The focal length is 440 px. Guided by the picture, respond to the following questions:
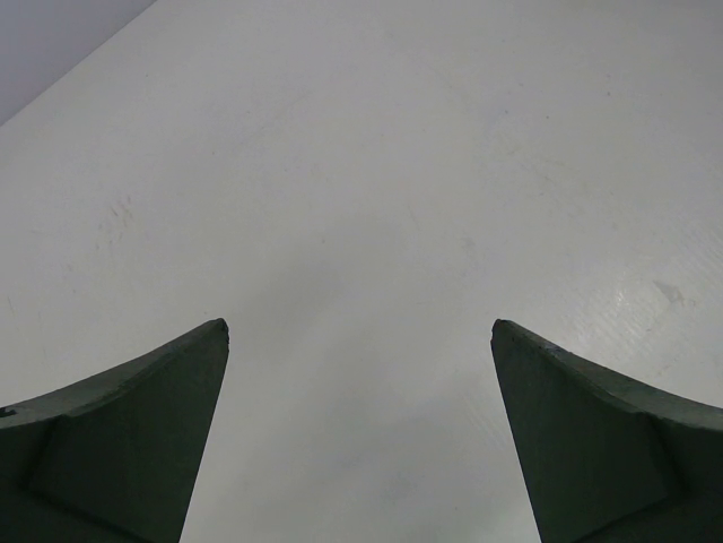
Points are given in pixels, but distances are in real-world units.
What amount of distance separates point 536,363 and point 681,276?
25.0cm

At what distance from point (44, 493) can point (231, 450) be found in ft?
1.000

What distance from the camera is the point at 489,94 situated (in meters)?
0.368

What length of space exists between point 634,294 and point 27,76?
65.7 centimetres

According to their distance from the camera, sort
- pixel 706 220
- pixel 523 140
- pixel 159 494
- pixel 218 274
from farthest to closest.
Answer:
pixel 218 274
pixel 523 140
pixel 706 220
pixel 159 494

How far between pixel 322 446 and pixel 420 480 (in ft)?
0.247

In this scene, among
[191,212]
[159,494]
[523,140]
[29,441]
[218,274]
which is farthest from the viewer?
[191,212]

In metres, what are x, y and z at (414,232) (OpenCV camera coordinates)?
(0.040, -0.037, 0.354)

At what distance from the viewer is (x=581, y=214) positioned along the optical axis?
322mm

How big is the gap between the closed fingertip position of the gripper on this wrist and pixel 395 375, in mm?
188

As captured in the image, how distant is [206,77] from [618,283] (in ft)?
1.424

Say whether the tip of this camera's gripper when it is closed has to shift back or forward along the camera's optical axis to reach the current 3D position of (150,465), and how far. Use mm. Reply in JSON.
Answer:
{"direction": "back", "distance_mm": 53}

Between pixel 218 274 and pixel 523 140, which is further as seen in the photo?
pixel 218 274

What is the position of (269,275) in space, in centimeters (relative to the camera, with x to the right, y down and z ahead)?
(-8.1, -0.3, 37.9)

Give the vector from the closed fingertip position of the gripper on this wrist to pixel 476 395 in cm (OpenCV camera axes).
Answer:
(8.0, 6.4, 15.9)

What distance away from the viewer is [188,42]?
1.593 ft

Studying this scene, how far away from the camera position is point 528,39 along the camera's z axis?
1.222 feet

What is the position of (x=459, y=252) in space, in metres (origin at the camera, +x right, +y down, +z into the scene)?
(0.073, -0.020, 0.339)

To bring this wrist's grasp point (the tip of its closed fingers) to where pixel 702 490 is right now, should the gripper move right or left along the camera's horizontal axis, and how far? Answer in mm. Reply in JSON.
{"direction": "right", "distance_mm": 47}

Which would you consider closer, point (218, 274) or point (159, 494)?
point (159, 494)

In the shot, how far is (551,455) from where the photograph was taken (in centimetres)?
10.3

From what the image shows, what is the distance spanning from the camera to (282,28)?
452 millimetres

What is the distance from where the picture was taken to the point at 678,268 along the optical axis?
0.970 feet

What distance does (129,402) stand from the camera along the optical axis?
87 mm

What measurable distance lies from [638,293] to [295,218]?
26.9 cm

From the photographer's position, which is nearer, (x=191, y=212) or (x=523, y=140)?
(x=523, y=140)

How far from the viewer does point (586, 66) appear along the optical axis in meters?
0.352
